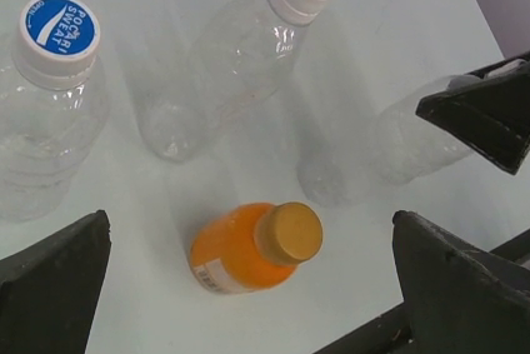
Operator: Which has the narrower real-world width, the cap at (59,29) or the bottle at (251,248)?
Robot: the cap
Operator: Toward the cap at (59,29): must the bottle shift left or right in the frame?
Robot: left
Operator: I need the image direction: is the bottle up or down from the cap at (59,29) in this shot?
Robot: down
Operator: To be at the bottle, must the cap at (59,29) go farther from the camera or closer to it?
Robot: farther
